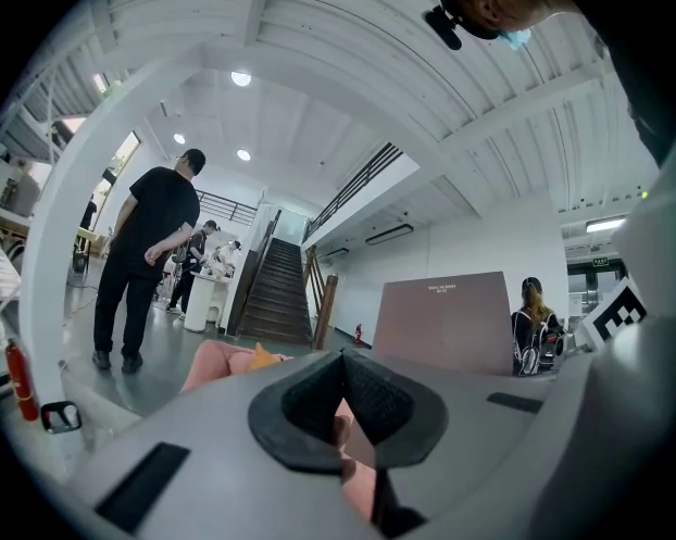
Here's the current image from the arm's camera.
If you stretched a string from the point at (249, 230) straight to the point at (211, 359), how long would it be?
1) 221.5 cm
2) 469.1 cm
1) 221.5 cm
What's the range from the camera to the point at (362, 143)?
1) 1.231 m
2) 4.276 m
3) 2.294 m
2) 4.276 m
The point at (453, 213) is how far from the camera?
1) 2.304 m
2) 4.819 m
1) 2.304 m
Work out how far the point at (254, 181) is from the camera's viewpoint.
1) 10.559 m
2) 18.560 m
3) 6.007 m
3) 6.007 m
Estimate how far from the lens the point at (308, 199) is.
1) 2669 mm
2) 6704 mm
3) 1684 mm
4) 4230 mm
2) 6704 mm
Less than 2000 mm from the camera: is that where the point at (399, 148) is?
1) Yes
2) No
1) Yes
